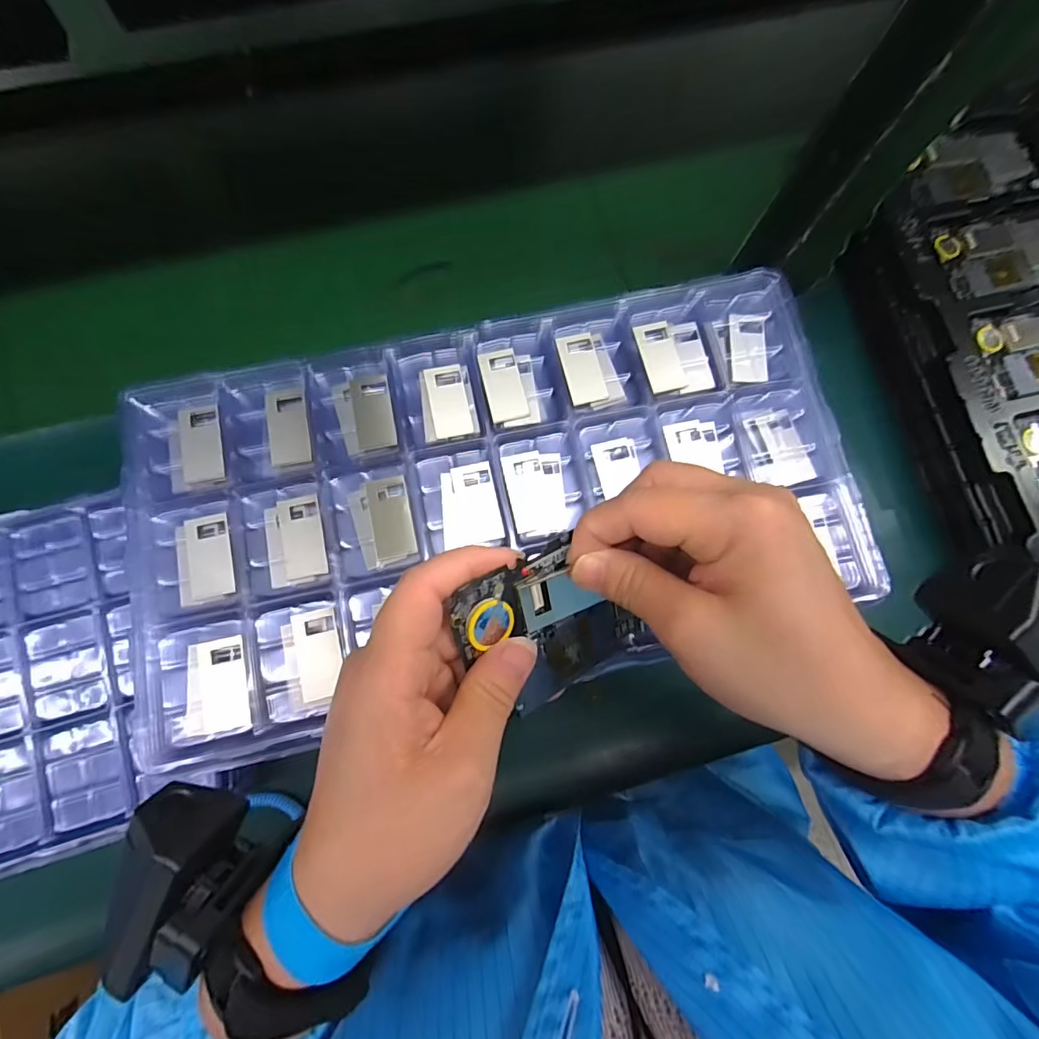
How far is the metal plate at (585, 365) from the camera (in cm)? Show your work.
Opposite edges: (573, 334), (593, 405)
Real size ≈ 4.3 cm
Size in pixels = √((593 - 573)² + (405 - 334)²) = 74 px
Focal length ≈ 510 px
Depth = focal length × real size / size in pixels = 510 × 4.3 / 74 = 29.6 cm
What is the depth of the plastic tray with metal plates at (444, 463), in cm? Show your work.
Opposite edges: (128, 594), (836, 419)
Real size ≈ 40.1 cm
Size in pixels = √((836 - 128)² + (594 - 419)²) = 729 px
Depth = focal length × real size / size in pixels = 510 × 40.1 / 729 = 28.1 cm
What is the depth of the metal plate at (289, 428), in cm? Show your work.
Opposite edges: (283, 390), (292, 467)
Real size ≈ 4.3 cm
Size in pixels = √((292 - 283)² + (467 - 390)²) = 78 px
Depth = focal length × real size / size in pixels = 510 × 4.3 / 78 = 28.1 cm
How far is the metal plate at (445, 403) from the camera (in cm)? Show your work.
Opposite edges: (442, 366), (452, 439)
Real size ≈ 4.2 cm
Size in pixels = √((452 - 442)² + (439 - 366)²) = 74 px
Depth = focal length × real size / size in pixels = 510 × 4.2 / 74 = 28.9 cm
